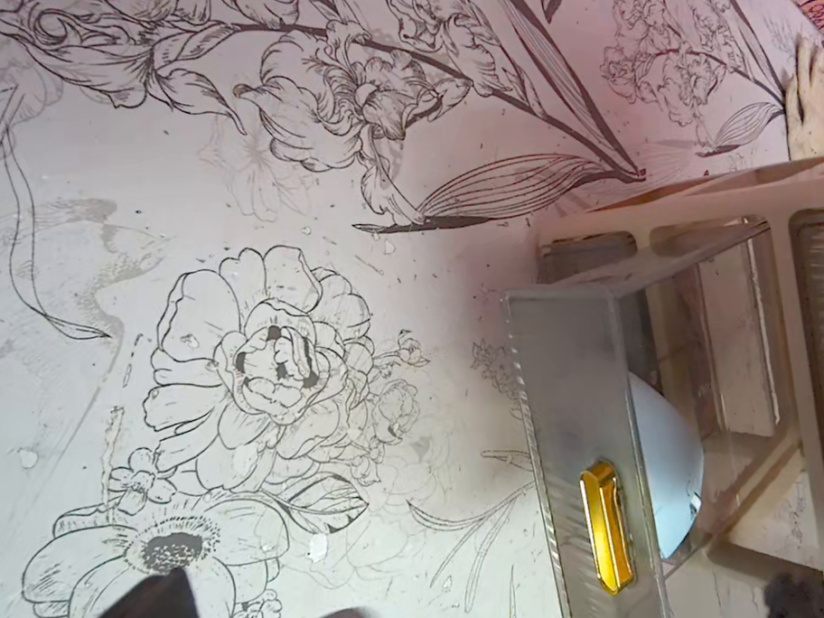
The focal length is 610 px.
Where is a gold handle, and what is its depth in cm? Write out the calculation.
Position in the image: (599, 485)
Edges: (595, 463), (620, 590)
Size in pixels = √((620 − 595)² + (590 − 463)²) = 129 px
Real size ≈ 5.4 cm
Distance from the camera = focal length × real size ÷ size in pixels = 610 × 5.4 ÷ 129 = 25.5 cm
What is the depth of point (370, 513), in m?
0.31
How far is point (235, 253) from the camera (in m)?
0.28
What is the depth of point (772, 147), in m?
0.66
